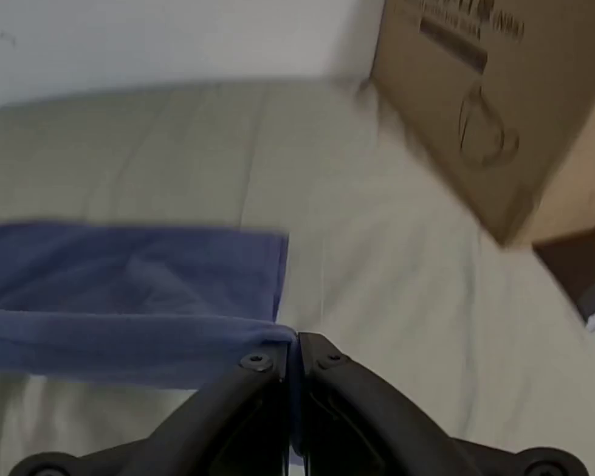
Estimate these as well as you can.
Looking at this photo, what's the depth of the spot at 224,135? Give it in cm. 57.0
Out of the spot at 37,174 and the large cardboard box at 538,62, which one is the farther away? spot at 37,174
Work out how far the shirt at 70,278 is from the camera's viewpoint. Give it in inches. 13.5
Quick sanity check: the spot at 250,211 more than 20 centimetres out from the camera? Yes.
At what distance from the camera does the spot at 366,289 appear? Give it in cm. 39.4
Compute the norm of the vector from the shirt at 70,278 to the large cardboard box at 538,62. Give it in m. 0.628
